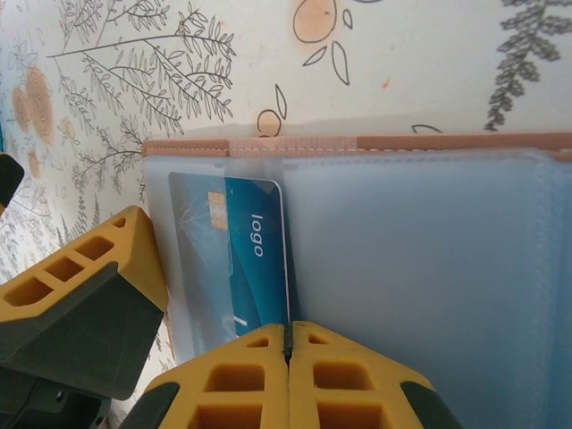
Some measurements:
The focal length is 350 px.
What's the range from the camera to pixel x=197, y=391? ~61 millimetres
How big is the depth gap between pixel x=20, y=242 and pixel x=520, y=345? ~275 millimetres
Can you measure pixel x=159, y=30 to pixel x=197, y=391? ~120 millimetres
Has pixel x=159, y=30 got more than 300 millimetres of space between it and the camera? no
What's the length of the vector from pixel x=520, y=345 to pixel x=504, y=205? ~27 millimetres
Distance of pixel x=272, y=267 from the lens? ~99 millimetres
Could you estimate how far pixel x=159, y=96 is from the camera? ~134 millimetres
